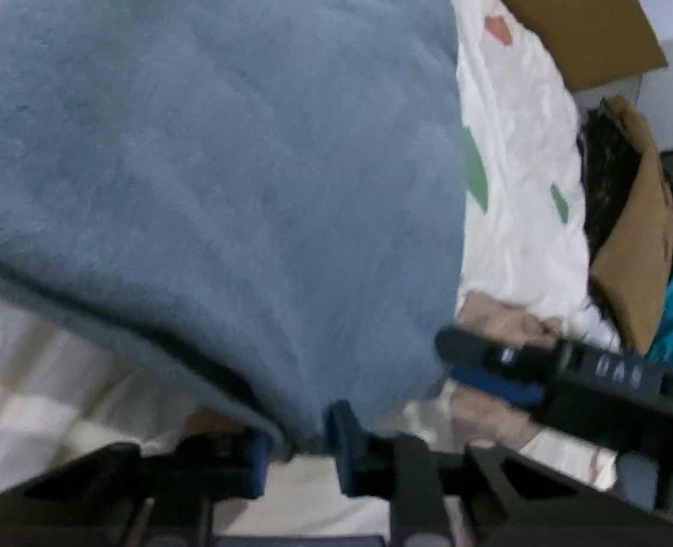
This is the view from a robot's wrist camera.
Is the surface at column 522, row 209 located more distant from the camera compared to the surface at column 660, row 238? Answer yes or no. No.
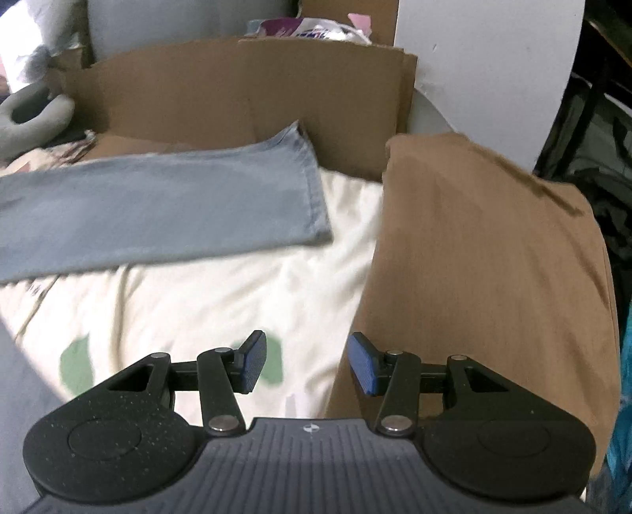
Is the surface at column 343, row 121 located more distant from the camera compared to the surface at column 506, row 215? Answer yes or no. Yes.
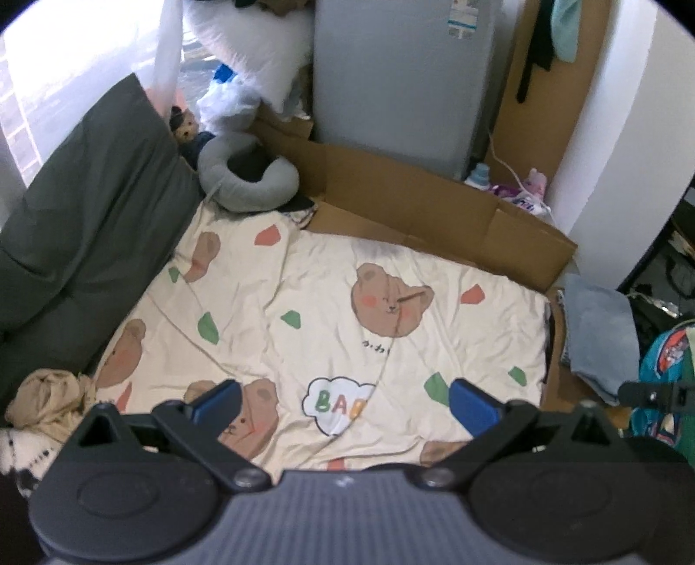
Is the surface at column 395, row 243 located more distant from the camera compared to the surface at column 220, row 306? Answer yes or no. Yes.
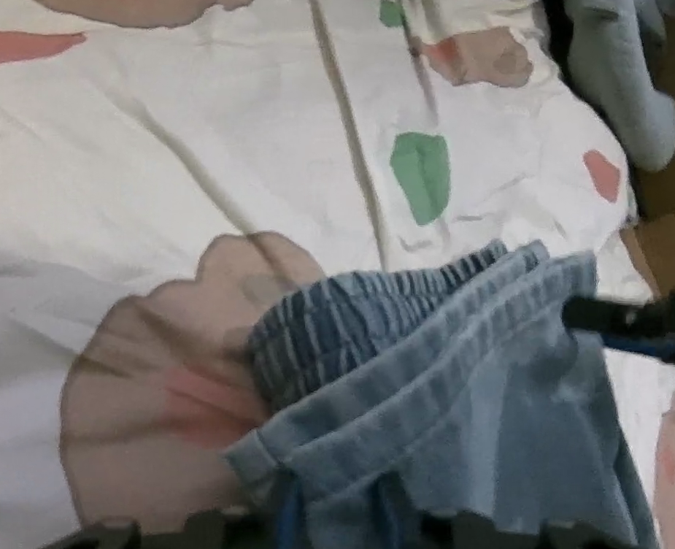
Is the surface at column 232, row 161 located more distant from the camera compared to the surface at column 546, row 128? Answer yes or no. No.
